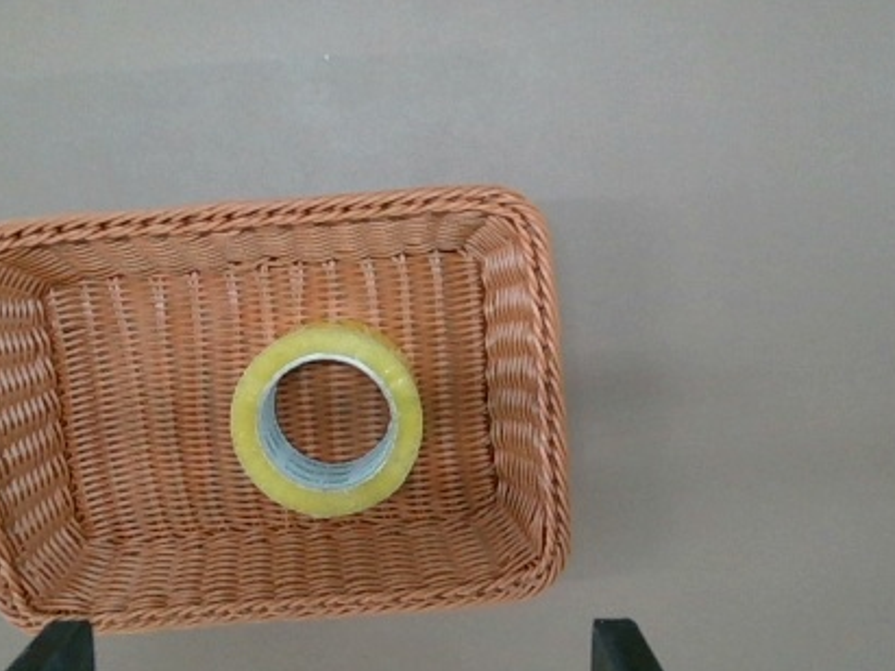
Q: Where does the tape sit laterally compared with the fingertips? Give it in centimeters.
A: 4.3 left
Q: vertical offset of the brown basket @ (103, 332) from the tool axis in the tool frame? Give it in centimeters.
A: 2.2 up
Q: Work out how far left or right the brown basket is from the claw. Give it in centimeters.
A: 17.5 left
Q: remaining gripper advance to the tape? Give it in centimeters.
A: 32.3
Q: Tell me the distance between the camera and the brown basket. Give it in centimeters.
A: 52.7
